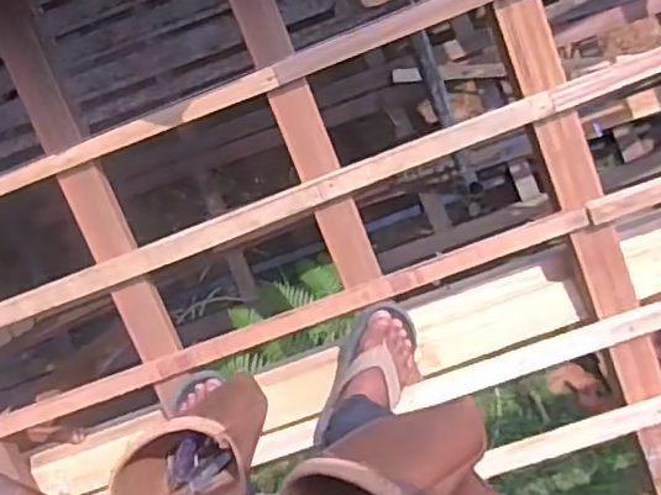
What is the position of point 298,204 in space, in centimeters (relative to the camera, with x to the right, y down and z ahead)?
(-5.5, -7.1, 114.3)

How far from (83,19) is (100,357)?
1251 mm

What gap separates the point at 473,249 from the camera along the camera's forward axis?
1.239 m

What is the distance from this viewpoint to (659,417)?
135.7 cm

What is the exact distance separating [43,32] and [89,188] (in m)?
0.864

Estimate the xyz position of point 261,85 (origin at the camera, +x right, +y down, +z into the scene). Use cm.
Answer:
(-10.8, -25.2, 109.1)

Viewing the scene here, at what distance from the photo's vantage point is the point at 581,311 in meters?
1.313

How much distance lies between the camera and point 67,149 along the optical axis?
3.552 ft

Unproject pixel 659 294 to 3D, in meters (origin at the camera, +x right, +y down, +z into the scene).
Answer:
(0.550, 0.071, 1.380)

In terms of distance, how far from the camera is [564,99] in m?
1.167

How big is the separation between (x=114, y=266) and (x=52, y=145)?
22.3cm

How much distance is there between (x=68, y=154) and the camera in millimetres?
1069

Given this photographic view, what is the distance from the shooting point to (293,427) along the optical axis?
1.296m

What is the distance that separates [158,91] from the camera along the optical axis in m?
1.860

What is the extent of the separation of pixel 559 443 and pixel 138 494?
1081 mm

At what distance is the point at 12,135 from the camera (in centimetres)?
188.7

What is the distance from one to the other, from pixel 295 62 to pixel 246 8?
0.374 feet
